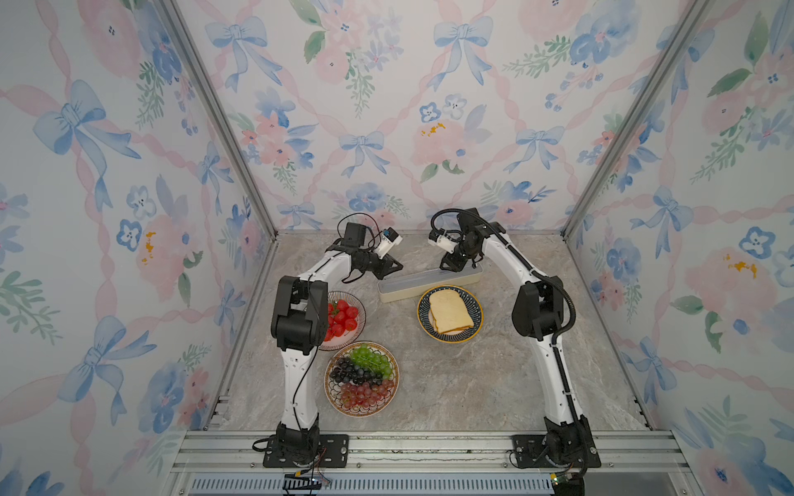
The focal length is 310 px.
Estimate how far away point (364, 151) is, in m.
1.010
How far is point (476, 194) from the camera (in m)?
1.141
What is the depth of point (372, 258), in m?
0.898
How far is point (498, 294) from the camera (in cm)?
105.8
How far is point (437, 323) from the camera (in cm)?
94.7
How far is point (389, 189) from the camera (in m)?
1.124
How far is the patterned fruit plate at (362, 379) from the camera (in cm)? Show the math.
Real size ≈ 20.9 cm
Endpoints: (323, 379), (400, 379)
Apparent size = 400 − 323 = 77 px
Depth = focal length × real size / apparent size = 310 × 20.9 / 77 = 84.1 cm
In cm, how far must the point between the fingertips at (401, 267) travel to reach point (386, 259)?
11.2
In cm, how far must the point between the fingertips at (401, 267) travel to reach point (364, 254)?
15.4
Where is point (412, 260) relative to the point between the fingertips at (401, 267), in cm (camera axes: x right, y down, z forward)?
4.1, -2.4, 15.6
